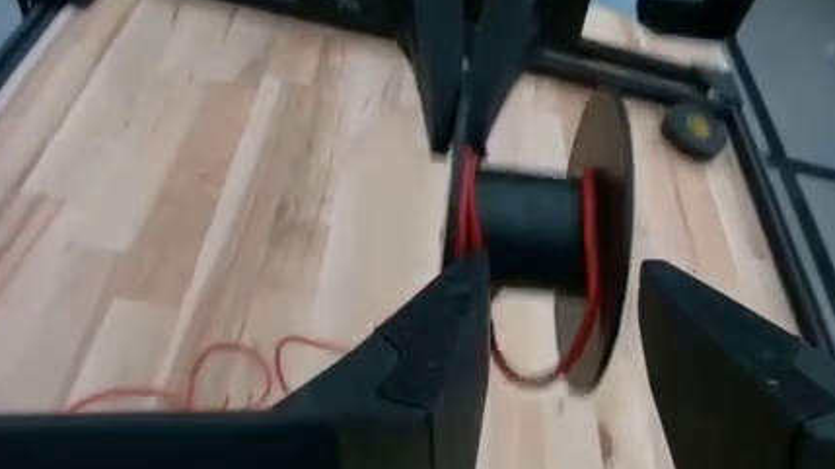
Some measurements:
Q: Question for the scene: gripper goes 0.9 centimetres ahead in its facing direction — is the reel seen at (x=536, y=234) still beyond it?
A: Yes
